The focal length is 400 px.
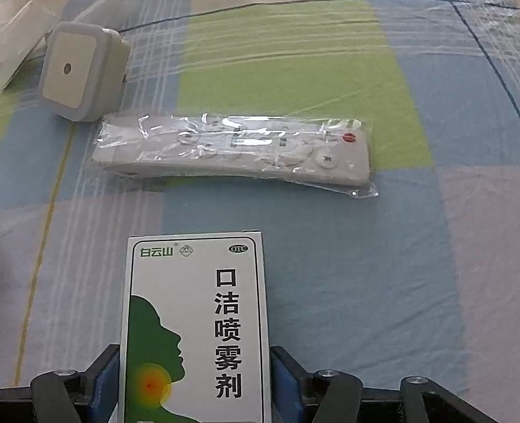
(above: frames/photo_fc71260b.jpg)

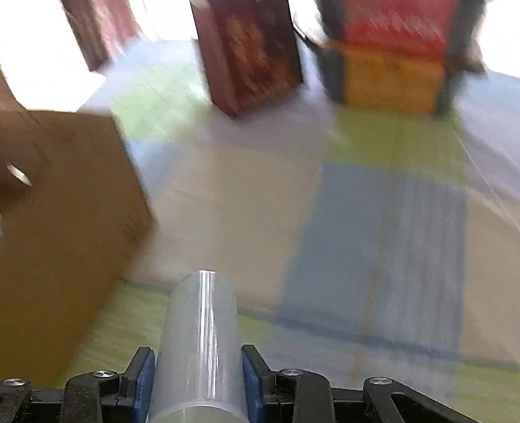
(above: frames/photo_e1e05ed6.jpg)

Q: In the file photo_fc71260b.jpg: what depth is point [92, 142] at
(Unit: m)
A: Around 0.245 m.
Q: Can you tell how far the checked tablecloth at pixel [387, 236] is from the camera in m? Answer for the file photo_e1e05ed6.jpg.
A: Maybe 0.332 m.
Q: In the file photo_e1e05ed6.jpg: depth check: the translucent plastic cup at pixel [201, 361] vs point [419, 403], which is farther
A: The farther one is the translucent plastic cup at pixel [201, 361].
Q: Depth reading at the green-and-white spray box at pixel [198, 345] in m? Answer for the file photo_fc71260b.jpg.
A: Close to 0.122 m.
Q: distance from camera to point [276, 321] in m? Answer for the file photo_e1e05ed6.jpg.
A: Looks like 0.289 m.
